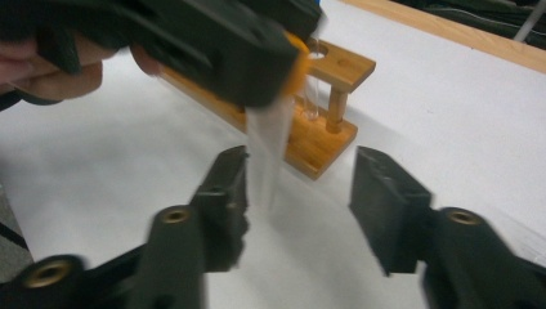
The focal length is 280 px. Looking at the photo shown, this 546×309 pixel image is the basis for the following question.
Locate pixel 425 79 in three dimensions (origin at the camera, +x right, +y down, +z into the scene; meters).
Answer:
(0.179, -0.088, 0.326)

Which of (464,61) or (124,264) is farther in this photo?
(464,61)

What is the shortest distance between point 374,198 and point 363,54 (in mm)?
321

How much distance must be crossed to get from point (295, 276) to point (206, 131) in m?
0.164

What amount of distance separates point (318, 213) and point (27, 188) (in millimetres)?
260

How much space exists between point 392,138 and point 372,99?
5.7 cm

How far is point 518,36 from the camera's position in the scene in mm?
1298

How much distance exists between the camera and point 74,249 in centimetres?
21.5

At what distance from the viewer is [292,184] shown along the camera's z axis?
0.245 metres

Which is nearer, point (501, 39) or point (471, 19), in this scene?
point (501, 39)

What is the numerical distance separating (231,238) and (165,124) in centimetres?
24.9

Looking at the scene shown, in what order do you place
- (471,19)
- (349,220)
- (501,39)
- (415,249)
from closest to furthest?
(415,249) < (349,220) < (501,39) < (471,19)

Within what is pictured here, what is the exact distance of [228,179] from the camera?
80mm

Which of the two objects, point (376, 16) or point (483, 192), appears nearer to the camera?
point (483, 192)

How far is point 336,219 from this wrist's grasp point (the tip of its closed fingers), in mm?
127

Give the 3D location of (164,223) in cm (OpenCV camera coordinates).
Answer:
(-2.6, 1.7, 6.7)

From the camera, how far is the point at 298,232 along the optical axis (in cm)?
21.8

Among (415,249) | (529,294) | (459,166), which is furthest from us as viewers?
(459,166)

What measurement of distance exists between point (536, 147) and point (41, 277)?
0.357 meters

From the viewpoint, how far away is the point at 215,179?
80 mm

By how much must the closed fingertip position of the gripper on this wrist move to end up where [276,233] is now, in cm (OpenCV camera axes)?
(-0.6, 5.5, 10.5)

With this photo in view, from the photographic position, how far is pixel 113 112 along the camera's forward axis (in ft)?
1.020

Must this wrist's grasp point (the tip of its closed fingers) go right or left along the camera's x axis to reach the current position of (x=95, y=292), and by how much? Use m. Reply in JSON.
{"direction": "left", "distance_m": 0.048}

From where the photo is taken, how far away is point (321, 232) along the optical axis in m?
0.217

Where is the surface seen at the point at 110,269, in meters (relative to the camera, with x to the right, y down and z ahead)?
(-0.037, 0.026, 0.063)

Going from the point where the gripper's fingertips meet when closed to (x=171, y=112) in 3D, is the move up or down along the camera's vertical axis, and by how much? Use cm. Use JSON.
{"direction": "up", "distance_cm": 5.2}

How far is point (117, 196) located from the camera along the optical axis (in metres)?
0.243
